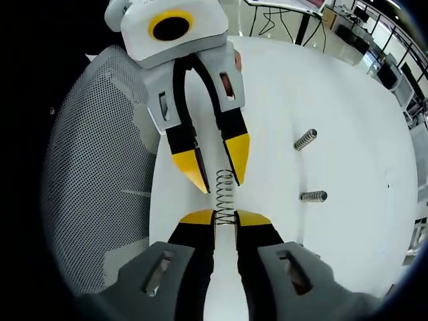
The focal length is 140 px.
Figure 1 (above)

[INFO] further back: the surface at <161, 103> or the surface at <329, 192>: the surface at <329, 192>
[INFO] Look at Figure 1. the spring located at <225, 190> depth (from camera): 20.1 centimetres
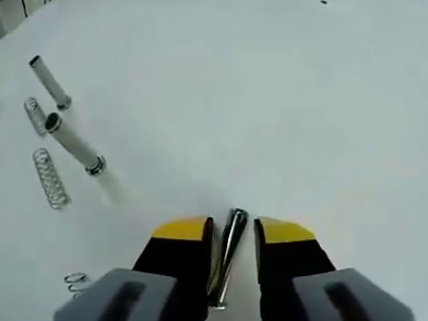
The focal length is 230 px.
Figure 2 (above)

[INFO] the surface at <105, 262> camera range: 12.3 centimetres
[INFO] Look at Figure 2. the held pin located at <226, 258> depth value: 11.9 centimetres
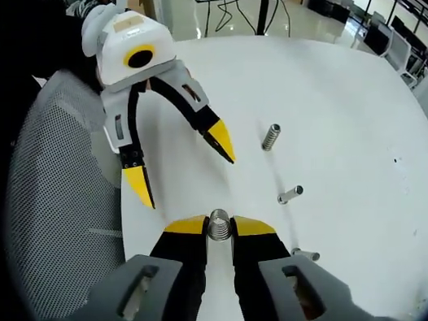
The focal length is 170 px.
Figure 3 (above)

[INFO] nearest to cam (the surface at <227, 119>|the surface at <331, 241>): the surface at <331, 241>
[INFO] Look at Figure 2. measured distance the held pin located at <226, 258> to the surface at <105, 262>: 7.4 centimetres
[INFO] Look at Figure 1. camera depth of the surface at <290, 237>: 16.8 centimetres
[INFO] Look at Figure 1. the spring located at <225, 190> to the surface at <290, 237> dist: 12.9 centimetres
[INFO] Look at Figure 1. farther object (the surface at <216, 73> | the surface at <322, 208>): the surface at <322, 208>
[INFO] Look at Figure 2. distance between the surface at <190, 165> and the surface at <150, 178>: 2.9 centimetres
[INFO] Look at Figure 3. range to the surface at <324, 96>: 33.4 centimetres
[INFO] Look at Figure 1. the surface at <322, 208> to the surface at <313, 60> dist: 44.7 centimetres
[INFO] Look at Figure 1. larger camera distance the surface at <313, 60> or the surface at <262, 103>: the surface at <313, 60>
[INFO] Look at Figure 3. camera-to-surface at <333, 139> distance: 28.4 centimetres
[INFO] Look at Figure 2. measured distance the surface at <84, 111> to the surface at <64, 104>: 2.5 centimetres
